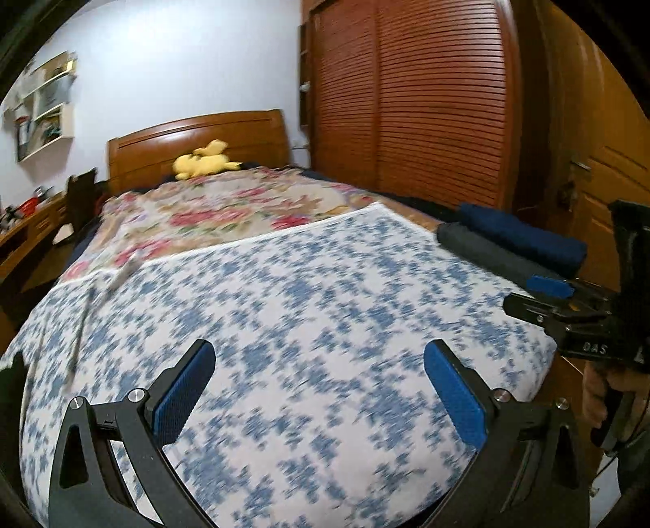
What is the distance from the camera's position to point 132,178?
1.35 metres

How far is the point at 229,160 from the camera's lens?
5.571ft

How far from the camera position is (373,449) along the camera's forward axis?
22.8cm

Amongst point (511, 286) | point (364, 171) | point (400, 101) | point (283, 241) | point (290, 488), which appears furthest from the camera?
point (364, 171)

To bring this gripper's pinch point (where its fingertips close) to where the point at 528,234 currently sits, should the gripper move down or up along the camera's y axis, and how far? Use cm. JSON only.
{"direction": "up", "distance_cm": 12.9}

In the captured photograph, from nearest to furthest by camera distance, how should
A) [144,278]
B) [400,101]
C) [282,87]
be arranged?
[144,278]
[400,101]
[282,87]

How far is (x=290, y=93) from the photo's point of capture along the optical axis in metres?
1.73

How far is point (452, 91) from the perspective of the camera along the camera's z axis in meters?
0.65

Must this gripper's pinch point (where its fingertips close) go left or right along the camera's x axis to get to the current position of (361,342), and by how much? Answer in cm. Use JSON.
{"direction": "right", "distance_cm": 6.8}

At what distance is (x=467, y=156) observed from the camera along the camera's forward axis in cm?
72.6

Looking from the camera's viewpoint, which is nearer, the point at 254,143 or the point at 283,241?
the point at 283,241

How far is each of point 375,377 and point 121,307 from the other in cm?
55.2

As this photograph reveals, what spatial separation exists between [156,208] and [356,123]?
47.04 inches

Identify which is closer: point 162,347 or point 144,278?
point 162,347

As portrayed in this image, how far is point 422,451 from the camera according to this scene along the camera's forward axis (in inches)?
8.57

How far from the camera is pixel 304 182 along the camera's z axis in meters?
1.22

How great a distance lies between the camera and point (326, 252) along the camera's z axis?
65.8 cm

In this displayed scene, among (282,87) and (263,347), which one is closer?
(263,347)

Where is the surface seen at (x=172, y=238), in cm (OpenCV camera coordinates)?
(-51.0, -12.7, 77.0)

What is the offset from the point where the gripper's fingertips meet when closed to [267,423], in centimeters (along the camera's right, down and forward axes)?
(-6.1, 14.4, 13.1)

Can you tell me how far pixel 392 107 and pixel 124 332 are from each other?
1.29m

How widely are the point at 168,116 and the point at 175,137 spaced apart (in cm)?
21.7

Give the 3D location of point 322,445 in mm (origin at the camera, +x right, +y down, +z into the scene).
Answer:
(5, 191, 235)

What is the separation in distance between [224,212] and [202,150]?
88.8 centimetres

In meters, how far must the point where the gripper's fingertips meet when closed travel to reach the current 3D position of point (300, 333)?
0.28

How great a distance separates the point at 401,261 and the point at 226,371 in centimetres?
46.4

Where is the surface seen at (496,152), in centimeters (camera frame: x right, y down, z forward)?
(60.3, -41.2, 61.4)
